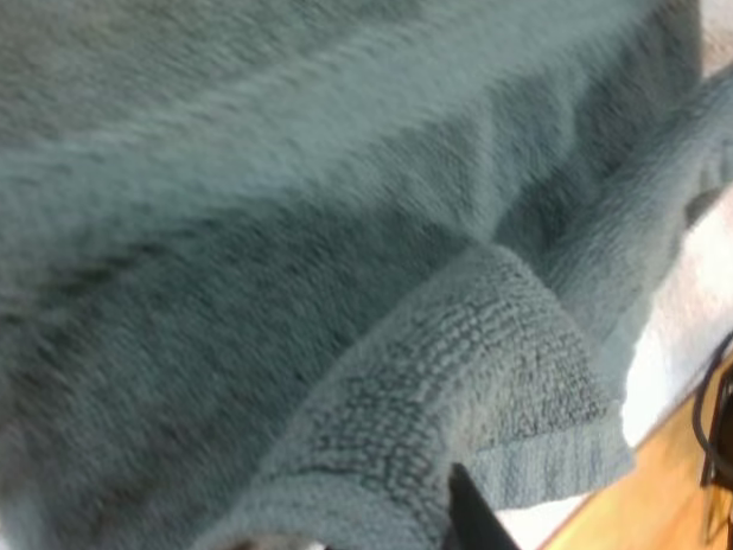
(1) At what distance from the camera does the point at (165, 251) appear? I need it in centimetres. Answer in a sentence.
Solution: The z-distance from the camera to the point at (165, 251) is 10.7cm.
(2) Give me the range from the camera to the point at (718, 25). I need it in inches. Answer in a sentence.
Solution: From the lens, the point at (718, 25) is about 12.8in away.
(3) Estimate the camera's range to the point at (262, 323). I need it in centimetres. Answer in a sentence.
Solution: The depth of the point at (262, 323) is 11.8cm.
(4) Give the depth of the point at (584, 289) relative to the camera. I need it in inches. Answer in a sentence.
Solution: Along the camera's viewing axis, the point at (584, 289) is 6.4in out.
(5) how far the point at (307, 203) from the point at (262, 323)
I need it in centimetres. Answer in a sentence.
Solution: The distance separating the point at (307, 203) and the point at (262, 323) is roughly 2.2cm.
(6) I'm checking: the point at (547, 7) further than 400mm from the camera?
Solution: No
